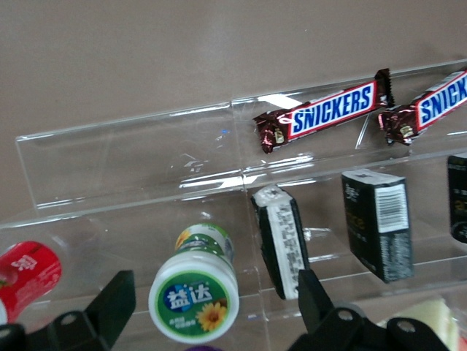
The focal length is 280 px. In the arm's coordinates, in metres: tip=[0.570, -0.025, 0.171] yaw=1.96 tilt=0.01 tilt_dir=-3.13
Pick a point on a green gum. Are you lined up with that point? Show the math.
Green gum: pixel (194, 300)
Where the gripper would land: (221, 257)
Error right in the image ≈ -0.016 m
Error up in the image ≈ -0.023 m
Image right, in the arm's axes = (cos(yaw), sin(yaw)) = (cos(1.96), sin(1.96)) = (-0.379, 0.925)
Image up, in the arm's axes = (-sin(yaw), cos(yaw)) = (-0.925, -0.379)
Move = error right × image right + error up × image up = -0.016 × (-0.379, 0.925) + (-0.023) × (-0.925, -0.379) = (0.027, -0.006) m
Goal = tip + move = (0.570, -0.025) + (0.027, -0.006) = (0.597, -0.031) m
Distance to move = √(0.027² + (-0.006)²) = 0.028 m
Lined up (within 0.02 m)? 0.028 ≥ 0.02, so no
